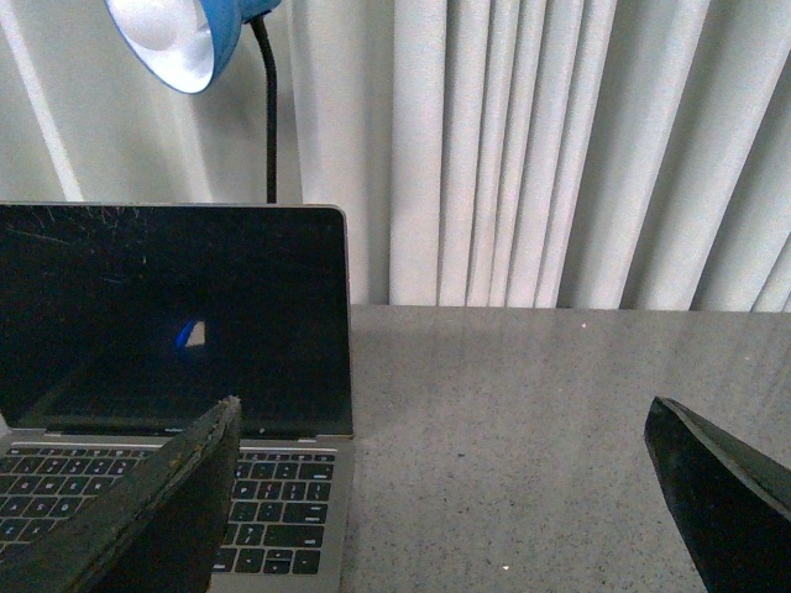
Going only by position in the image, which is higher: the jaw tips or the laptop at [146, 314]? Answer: the laptop at [146, 314]
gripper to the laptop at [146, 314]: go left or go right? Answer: left
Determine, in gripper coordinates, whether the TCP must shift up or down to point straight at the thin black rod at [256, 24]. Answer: up
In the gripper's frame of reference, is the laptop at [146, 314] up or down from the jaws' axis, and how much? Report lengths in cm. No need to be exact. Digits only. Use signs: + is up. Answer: -12
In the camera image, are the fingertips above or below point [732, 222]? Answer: below
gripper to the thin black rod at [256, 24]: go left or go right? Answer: left
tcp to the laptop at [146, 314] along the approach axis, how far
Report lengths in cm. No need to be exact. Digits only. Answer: 23
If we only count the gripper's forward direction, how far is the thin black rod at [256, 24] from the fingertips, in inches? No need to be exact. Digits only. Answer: 16
